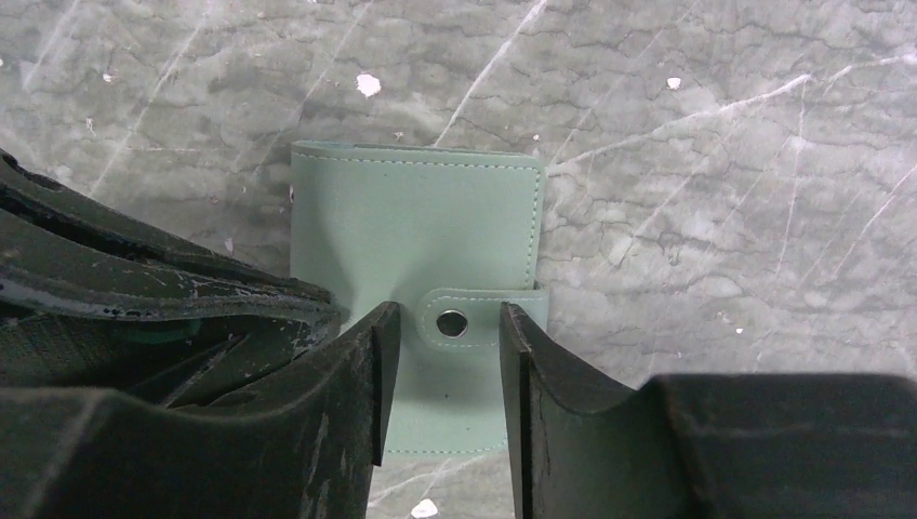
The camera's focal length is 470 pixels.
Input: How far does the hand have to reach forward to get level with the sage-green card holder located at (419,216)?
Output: 2.4 centimetres
